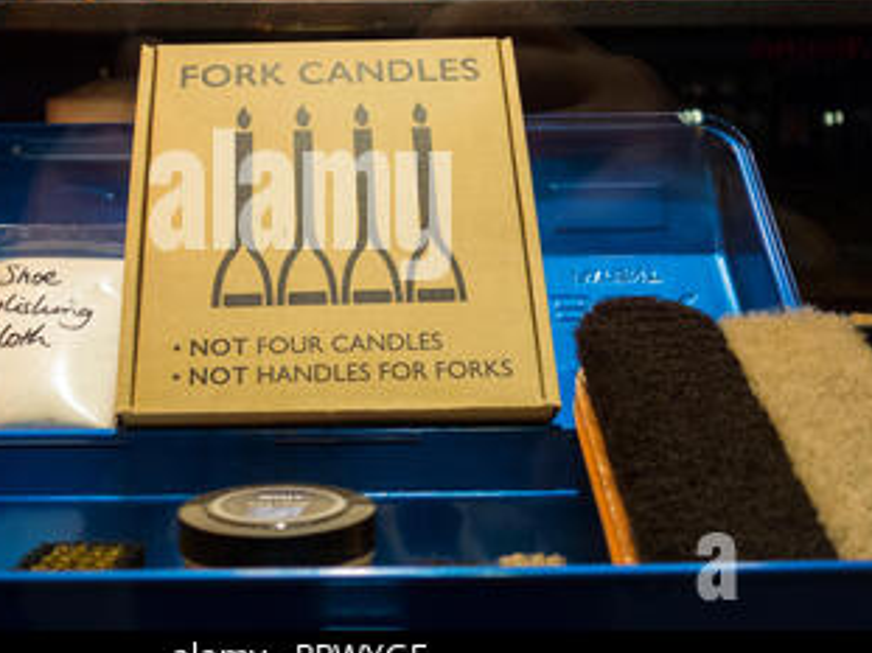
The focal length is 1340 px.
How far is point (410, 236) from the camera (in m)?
0.596
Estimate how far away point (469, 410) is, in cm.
56.0
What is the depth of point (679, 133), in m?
0.719
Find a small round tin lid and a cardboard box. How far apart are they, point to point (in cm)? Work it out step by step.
Small round tin lid: at (278, 525), depth ≈ 48.5 cm
Cardboard box: at (332, 236), depth ≈ 59.7 cm
Difference across the image ≈ 10.7 cm
Depth difference = 59.7 − 48.5 = 11.2 cm
Distance = √(difference across the image² + depth difference²) = √(10.7² + 11.2²) = 15.5 cm
